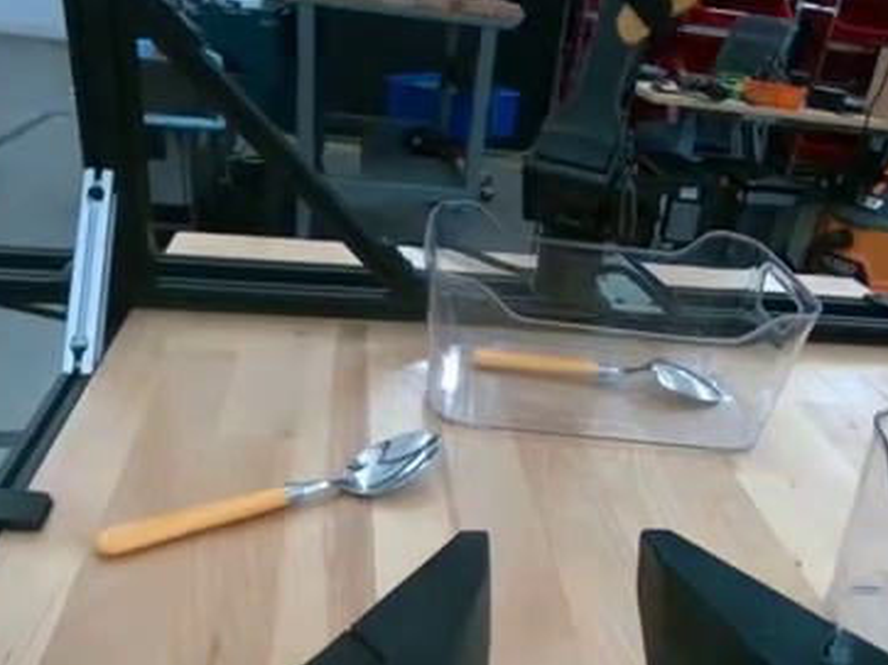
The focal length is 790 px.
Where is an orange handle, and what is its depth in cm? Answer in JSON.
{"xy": [172, 526], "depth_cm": 39.3}
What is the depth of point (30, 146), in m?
3.732
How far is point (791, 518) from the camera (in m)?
0.472
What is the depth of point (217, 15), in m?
2.105
